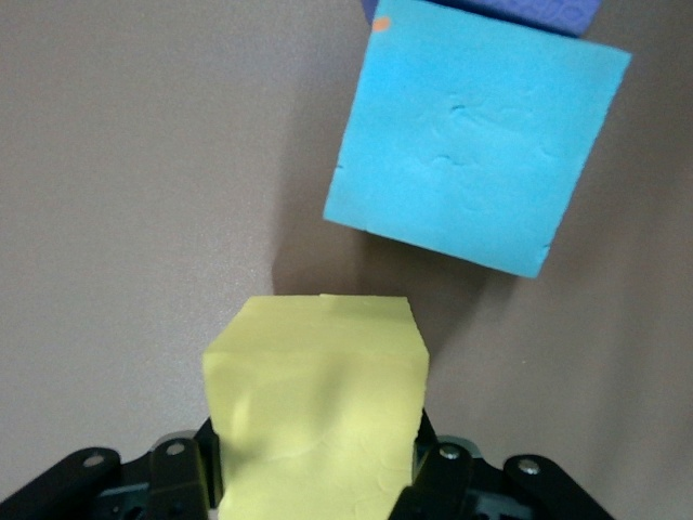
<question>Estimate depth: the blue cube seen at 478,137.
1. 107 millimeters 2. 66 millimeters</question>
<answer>1</answer>
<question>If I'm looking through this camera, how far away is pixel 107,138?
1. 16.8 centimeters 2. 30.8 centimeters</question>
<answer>1</answer>
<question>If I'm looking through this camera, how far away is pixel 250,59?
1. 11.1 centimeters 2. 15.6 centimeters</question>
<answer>2</answer>
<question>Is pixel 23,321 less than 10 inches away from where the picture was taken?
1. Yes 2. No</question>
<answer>1</answer>
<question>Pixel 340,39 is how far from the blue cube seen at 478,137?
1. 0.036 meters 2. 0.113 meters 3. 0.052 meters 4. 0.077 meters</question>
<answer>4</answer>
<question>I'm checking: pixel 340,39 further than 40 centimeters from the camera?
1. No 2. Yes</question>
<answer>1</answer>
